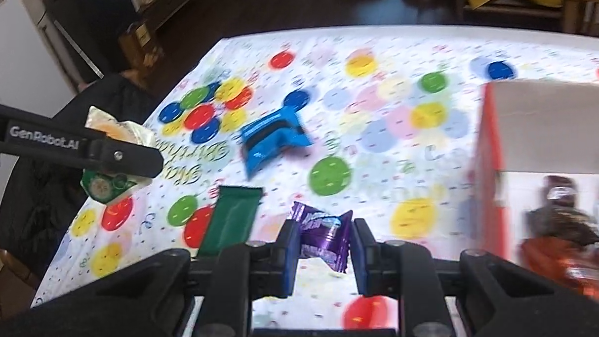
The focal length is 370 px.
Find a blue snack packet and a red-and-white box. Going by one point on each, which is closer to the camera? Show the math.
Blue snack packet: at (263, 138), depth ≈ 38.3 cm
Red-and-white box: at (540, 129), depth ≈ 29.1 cm
Compare the depths: 29.1 < 38.3
Closer to the camera: red-and-white box
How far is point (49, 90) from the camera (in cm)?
155.1
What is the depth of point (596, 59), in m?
0.434
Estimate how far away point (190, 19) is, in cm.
268.5
